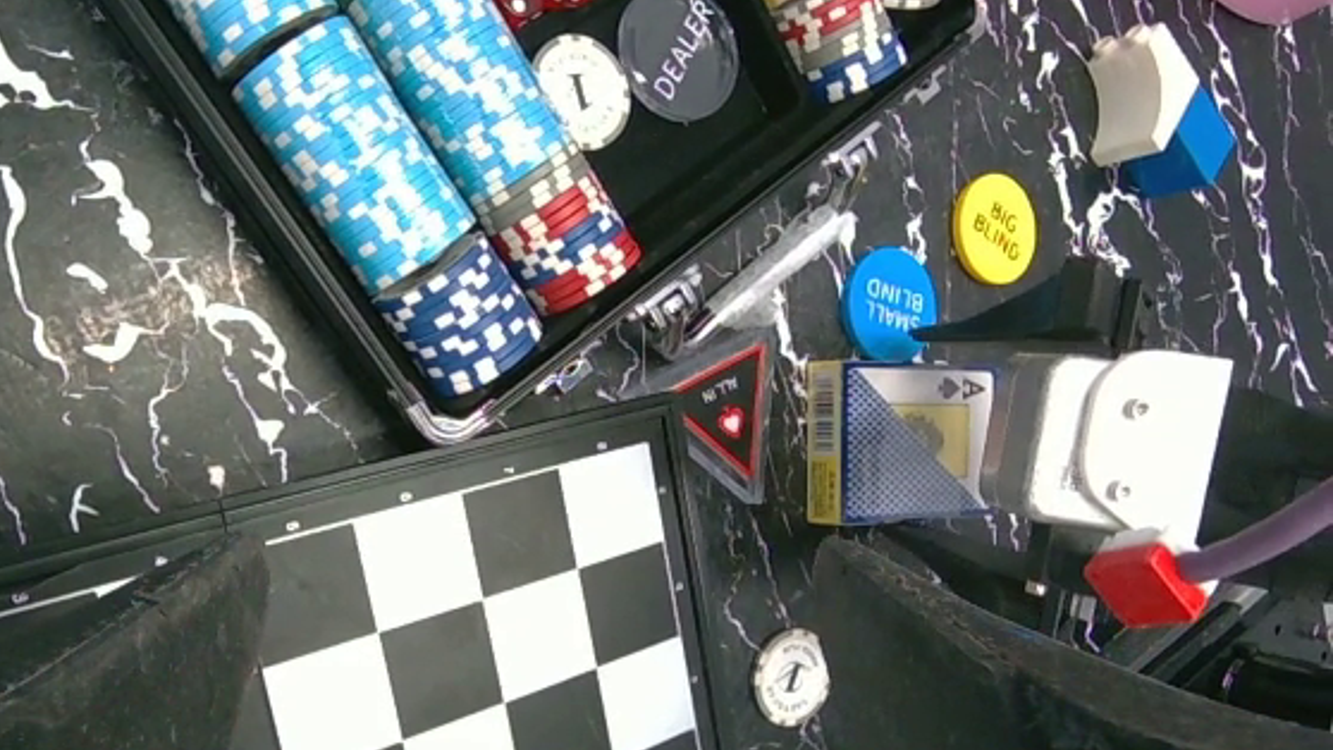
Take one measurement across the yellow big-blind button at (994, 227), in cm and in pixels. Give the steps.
Actual size: about 4.9 cm
Edge pixels: (994, 175), (994, 283)
Size in pixels = 283 - 175 = 108 px
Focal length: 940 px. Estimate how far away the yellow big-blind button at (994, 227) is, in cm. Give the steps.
Depth = focal length * actual size / size in pixels = 940 * 4.9 / 108 = 42.6 cm
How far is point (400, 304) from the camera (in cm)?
27.0
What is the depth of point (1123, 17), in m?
0.474
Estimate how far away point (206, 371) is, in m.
0.283
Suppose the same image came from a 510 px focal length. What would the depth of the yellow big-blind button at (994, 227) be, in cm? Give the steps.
Depth = focal length * actual size / size in pixels = 510 * 4.9 / 108 = 23.1 cm
